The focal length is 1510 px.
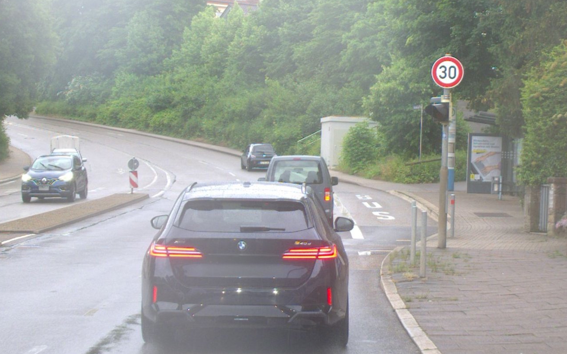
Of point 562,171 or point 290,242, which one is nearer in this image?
point 290,242

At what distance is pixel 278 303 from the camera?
40.8 ft

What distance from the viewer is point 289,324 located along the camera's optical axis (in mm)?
12533

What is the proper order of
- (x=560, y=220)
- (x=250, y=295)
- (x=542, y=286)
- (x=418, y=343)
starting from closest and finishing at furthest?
1. (x=250, y=295)
2. (x=418, y=343)
3. (x=542, y=286)
4. (x=560, y=220)

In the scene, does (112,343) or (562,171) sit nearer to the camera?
(112,343)

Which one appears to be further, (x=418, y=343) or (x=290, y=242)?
(x=418, y=343)

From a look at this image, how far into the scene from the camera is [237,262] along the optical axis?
12.6m

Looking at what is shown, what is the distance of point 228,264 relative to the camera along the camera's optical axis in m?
12.5

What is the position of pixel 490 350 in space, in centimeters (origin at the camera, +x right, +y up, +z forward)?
(181, -151, 1321)

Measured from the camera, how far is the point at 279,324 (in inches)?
493

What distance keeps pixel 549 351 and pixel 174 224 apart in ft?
11.3

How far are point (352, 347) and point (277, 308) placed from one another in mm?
770

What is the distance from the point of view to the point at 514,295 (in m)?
18.1

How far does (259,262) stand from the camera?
41.2 ft

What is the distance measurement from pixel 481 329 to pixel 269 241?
3200 millimetres

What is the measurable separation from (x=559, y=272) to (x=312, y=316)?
30.2 ft

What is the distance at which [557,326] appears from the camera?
48.4 ft

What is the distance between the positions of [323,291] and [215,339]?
977 mm

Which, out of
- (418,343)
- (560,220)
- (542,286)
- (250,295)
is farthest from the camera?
(560,220)

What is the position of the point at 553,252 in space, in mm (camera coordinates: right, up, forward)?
(4599, -1285, 25801)

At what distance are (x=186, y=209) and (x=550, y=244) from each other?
1744 centimetres

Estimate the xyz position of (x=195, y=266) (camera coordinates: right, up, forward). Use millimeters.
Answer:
(-736, -740, 12575)

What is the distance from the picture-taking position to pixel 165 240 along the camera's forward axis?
1263cm
